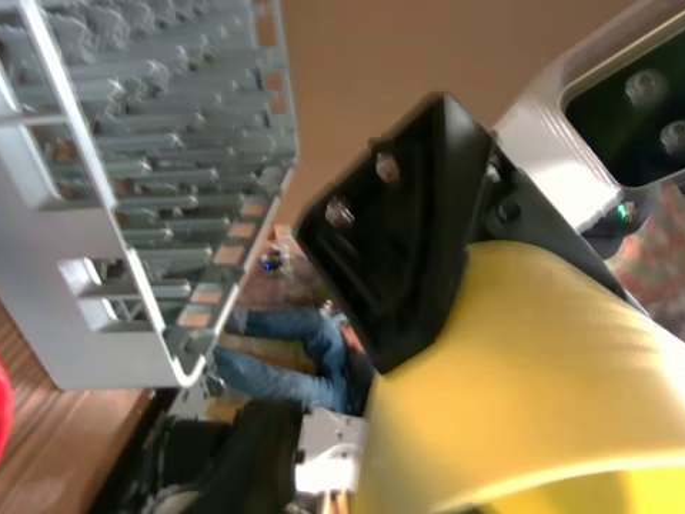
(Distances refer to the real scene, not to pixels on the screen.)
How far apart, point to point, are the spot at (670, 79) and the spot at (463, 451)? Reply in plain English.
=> Roughly 118mm in a straight line.
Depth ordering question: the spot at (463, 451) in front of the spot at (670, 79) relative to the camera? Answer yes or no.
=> Yes.
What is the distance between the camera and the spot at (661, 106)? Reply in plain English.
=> Approximately 128mm.
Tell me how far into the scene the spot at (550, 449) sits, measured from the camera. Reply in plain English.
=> Maybe 61mm.
